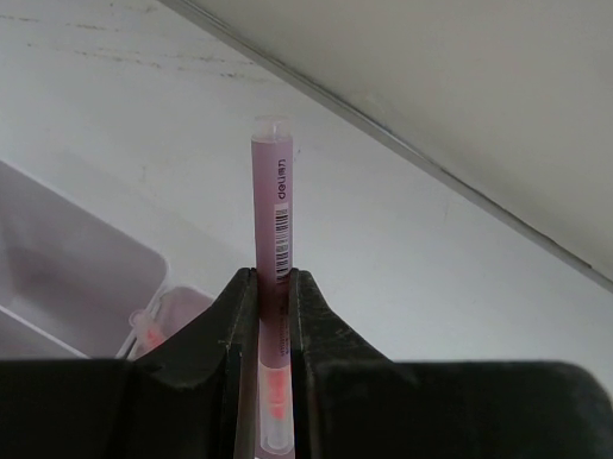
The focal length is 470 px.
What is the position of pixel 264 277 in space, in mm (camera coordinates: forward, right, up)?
(140, -13, -14)

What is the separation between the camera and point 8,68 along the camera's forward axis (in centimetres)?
36.0

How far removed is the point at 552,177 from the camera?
0.427 meters

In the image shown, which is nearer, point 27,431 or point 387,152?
point 27,431

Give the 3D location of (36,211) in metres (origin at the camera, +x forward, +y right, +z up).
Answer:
(0.209, -0.124, 0.008)

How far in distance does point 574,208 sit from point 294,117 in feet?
0.910

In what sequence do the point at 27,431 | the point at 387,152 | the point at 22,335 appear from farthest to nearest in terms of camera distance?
the point at 387,152
the point at 22,335
the point at 27,431

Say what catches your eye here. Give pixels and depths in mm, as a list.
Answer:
- red-pink pen [273, 192]: 134 mm

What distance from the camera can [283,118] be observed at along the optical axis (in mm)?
426

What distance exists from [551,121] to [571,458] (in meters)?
0.416

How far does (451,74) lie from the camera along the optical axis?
398mm

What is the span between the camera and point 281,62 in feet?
1.549

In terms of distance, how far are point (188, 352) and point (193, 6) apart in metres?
0.464

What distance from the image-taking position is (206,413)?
0.156 feet

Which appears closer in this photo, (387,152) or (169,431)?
(169,431)

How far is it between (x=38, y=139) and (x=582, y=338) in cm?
48.8

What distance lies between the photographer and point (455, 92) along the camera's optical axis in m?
0.408

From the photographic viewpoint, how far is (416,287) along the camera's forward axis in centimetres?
39.2
